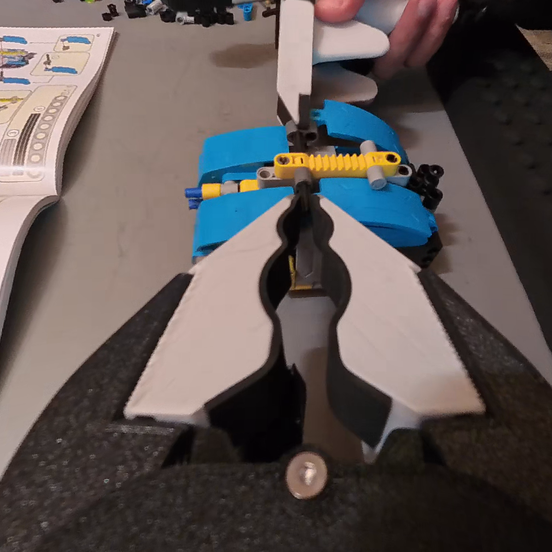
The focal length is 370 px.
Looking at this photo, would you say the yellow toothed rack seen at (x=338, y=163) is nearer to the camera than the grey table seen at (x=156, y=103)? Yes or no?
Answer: Yes
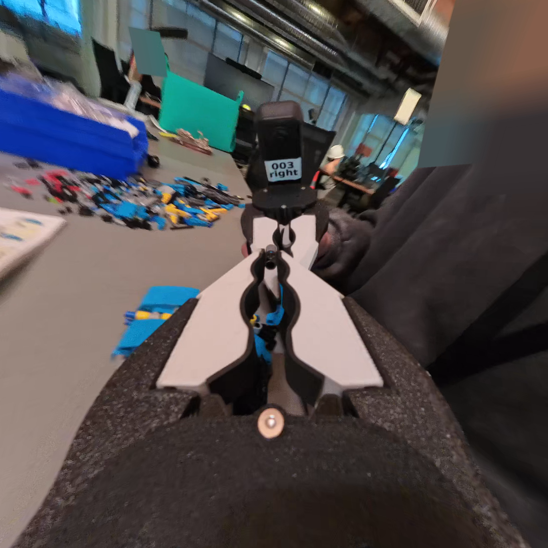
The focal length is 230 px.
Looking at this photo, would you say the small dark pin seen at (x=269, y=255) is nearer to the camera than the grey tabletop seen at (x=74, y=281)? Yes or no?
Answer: Yes
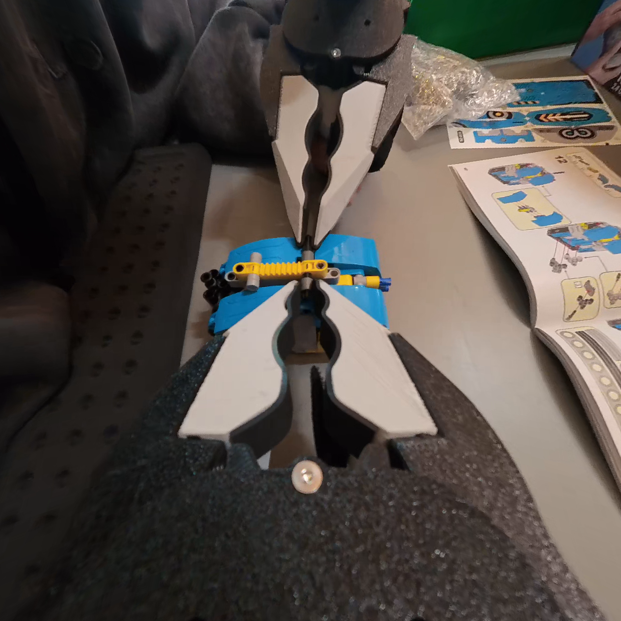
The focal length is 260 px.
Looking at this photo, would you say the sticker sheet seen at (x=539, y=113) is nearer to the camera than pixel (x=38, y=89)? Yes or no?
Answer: No
